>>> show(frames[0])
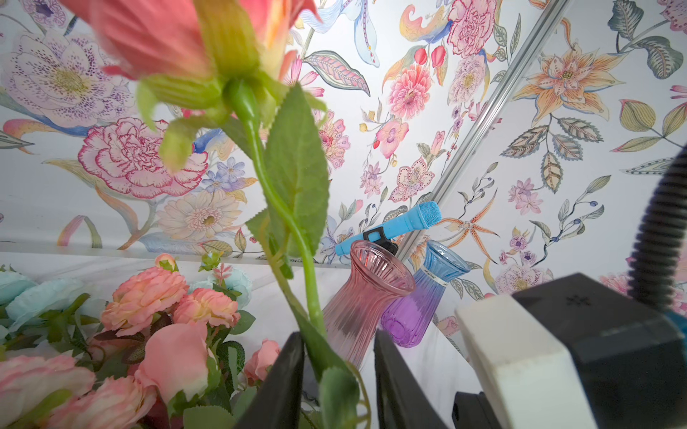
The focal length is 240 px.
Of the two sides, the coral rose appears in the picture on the left.
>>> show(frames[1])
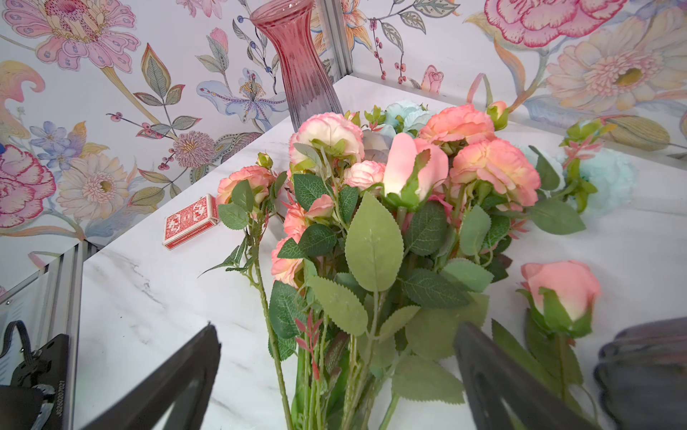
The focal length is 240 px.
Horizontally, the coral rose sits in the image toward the right.
